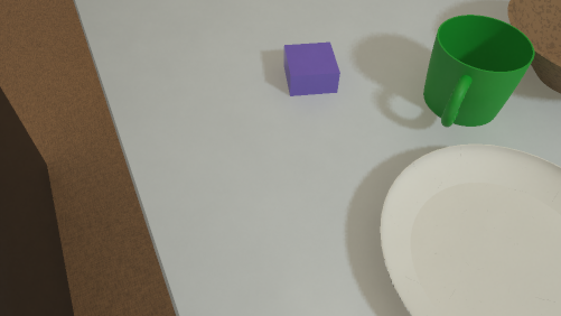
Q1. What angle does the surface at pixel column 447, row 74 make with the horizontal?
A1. 87°

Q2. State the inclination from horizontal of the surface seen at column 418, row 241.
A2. 0°

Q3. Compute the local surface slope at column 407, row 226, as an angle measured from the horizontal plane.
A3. 23°

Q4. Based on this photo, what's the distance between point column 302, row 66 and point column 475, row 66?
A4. 17.4 cm

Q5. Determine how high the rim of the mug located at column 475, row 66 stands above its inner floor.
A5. 6.7 cm

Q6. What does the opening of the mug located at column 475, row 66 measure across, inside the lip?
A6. 7.8 cm

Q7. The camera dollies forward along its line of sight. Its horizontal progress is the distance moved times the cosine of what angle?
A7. 52°

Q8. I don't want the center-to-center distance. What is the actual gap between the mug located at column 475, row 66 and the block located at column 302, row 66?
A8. 8.2 cm

